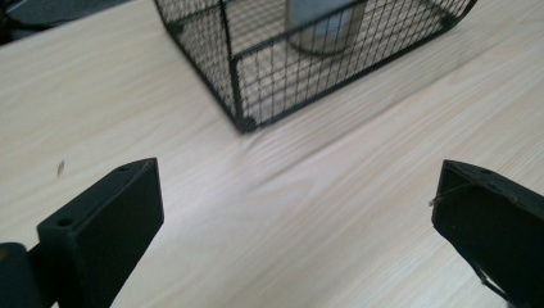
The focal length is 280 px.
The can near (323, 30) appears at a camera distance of 31.3 cm.
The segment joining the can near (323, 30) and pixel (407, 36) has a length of 13.2 cm.
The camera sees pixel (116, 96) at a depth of 32.9 cm.
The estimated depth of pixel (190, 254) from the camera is 23.9 cm.
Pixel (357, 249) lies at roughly 23.9 cm from the camera.
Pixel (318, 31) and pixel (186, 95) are 16.9 cm apart.
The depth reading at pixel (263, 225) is 25.1 cm.
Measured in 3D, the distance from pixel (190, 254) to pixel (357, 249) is 14.4 cm.
